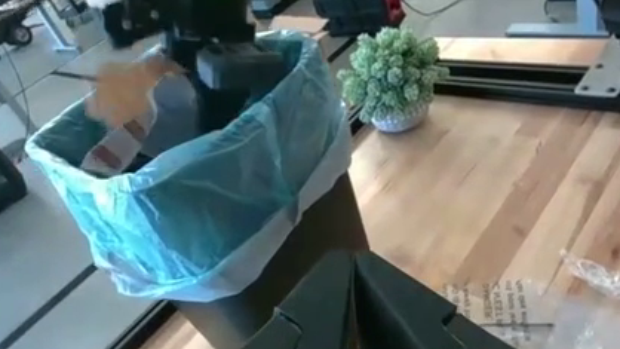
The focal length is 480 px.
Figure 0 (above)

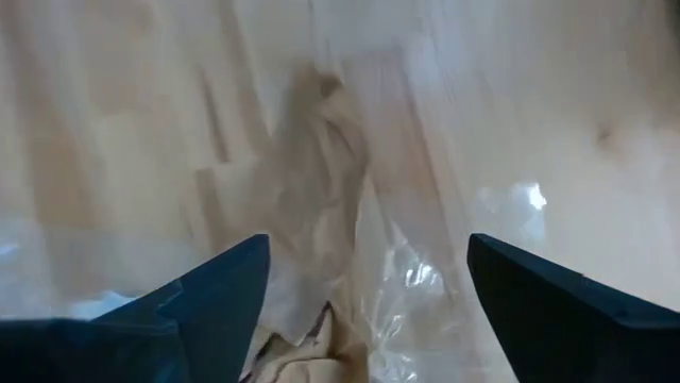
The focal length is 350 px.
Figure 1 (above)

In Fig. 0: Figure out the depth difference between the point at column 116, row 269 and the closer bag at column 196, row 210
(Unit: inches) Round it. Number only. 2
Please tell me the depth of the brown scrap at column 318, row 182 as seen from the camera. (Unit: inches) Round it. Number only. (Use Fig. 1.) 7
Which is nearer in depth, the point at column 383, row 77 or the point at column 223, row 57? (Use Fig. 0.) point at column 223, row 57
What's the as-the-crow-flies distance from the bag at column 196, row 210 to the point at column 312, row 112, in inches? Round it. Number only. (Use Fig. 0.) 4
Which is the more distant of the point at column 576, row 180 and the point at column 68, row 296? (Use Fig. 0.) point at column 68, row 296
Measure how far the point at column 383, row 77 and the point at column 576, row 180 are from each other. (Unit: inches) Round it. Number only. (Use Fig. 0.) 11
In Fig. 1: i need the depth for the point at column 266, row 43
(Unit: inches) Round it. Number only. 7
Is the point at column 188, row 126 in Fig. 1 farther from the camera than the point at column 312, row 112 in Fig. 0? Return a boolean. false
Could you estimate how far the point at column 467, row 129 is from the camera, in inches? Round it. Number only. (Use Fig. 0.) 27
